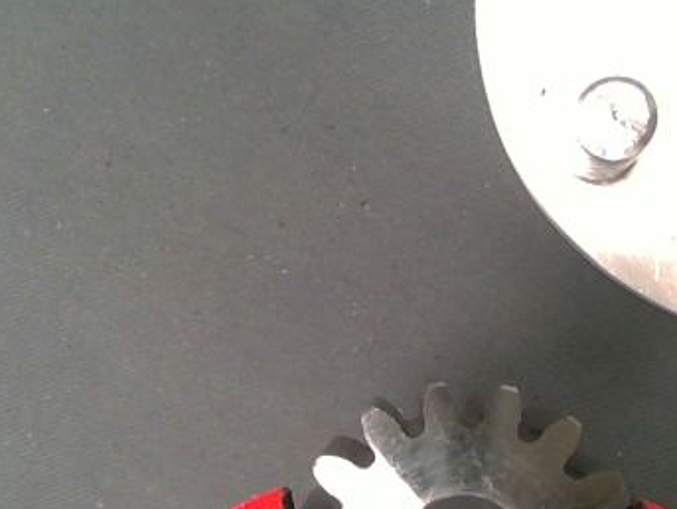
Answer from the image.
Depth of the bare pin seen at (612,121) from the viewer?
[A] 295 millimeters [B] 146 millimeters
[B]
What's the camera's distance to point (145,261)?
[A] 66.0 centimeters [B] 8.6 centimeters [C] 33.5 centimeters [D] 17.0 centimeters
[D]
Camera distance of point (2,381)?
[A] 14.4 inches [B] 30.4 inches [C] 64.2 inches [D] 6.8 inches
[D]
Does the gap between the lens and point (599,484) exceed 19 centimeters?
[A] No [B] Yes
[A]
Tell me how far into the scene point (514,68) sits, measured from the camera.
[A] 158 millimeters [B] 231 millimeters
[A]
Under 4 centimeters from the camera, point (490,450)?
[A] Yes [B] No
[B]
